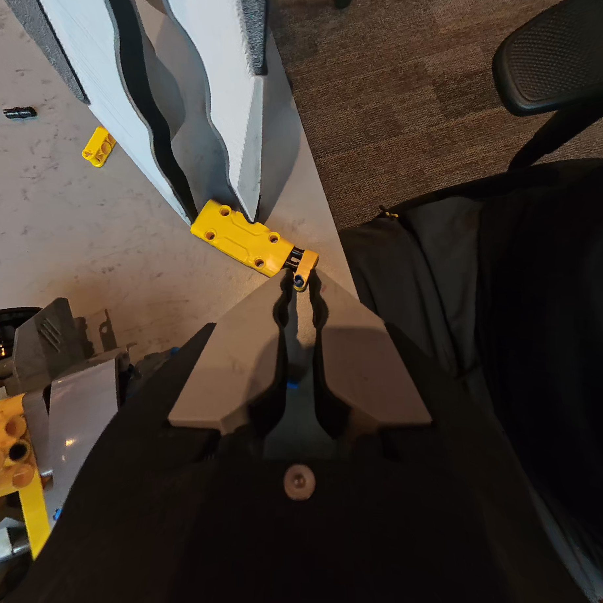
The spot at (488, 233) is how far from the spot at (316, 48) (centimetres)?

104.9 cm

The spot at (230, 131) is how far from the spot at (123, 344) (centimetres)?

12.7 cm

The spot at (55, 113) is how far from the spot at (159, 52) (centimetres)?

7.6 cm

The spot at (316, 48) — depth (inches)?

35.6 in

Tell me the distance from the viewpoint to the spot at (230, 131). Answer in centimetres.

11.3 cm

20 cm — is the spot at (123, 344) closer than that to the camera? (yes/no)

Yes

